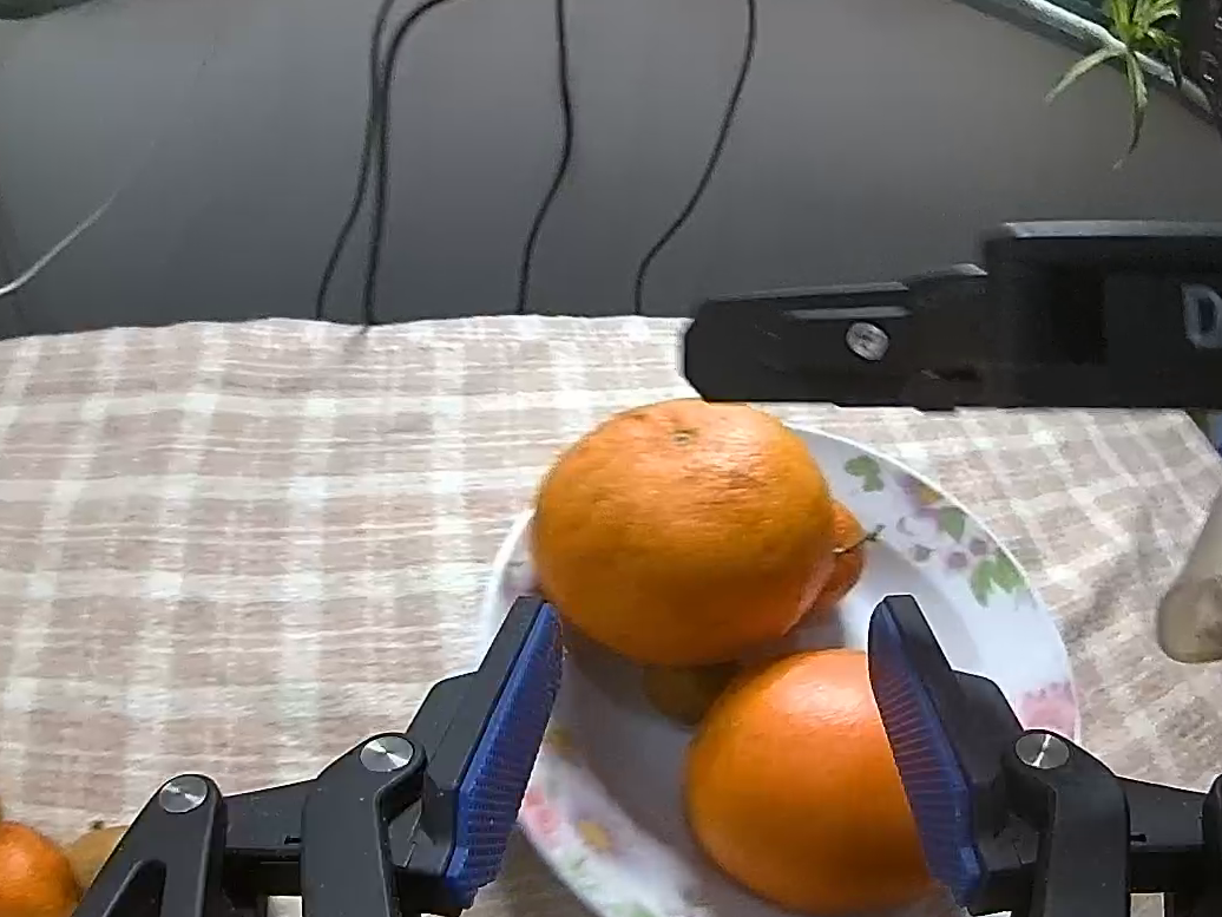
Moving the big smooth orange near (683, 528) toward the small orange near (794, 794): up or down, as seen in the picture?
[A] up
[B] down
B
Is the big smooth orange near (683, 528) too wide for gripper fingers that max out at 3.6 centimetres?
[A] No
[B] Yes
B
